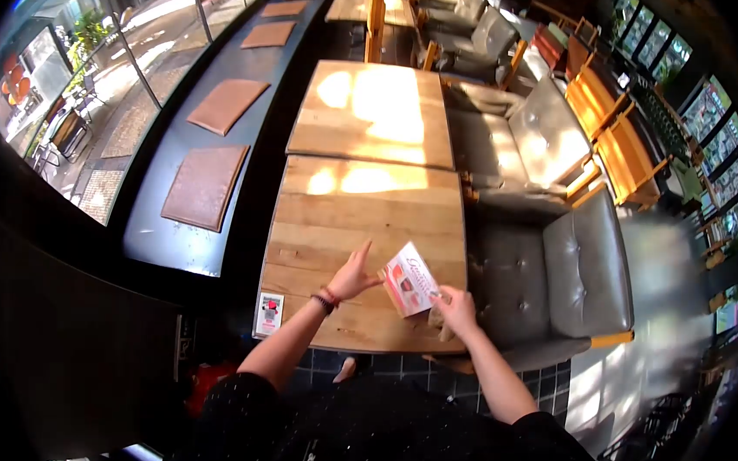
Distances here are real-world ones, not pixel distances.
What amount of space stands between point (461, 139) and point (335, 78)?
2.298 ft

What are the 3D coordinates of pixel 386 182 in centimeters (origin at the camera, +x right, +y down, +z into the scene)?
(5.7, -15.5, 85.1)

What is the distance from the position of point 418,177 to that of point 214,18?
2.76 metres

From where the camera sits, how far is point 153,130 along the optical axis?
1.06m

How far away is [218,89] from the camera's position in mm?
1205

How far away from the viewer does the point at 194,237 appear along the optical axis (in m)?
0.95

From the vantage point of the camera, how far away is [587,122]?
182.8 cm

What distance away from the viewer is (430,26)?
1670mm

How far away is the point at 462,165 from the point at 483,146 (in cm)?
19.4

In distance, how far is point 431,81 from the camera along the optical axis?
1.09 metres

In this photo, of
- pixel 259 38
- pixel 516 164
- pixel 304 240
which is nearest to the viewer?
pixel 304 240

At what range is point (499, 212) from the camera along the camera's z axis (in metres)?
1.02

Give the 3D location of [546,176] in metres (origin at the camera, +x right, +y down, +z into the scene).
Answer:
(0.859, -0.250, 1.063)

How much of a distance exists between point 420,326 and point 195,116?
1.51 meters

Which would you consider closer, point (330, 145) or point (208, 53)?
point (330, 145)

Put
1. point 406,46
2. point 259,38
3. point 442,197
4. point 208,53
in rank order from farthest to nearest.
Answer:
point 406,46, point 259,38, point 208,53, point 442,197

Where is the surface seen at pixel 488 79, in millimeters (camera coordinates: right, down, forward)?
(896, -1107, 1603)

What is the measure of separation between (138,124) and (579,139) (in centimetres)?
253.6

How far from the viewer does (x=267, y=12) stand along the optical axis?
176.3 cm

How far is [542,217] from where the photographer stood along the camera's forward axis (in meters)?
1.04

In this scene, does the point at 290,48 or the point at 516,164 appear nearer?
the point at 516,164

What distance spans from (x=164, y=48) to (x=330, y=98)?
3.85 m

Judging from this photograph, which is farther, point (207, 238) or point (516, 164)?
point (516, 164)
